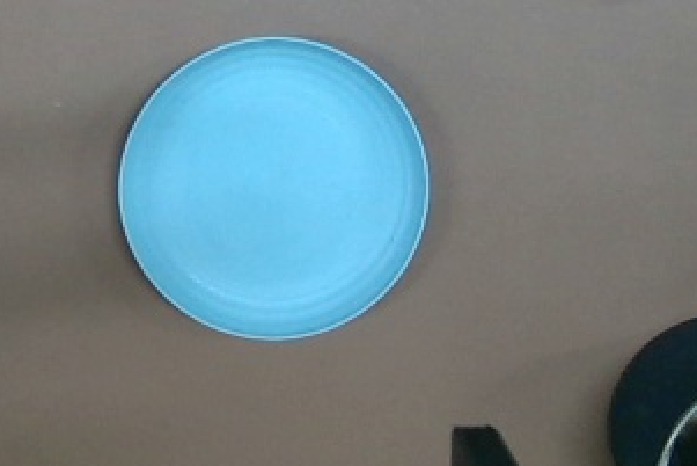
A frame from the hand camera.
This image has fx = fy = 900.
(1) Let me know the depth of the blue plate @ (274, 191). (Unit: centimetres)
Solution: 59.4 cm
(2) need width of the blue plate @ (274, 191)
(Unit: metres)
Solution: 0.201 m
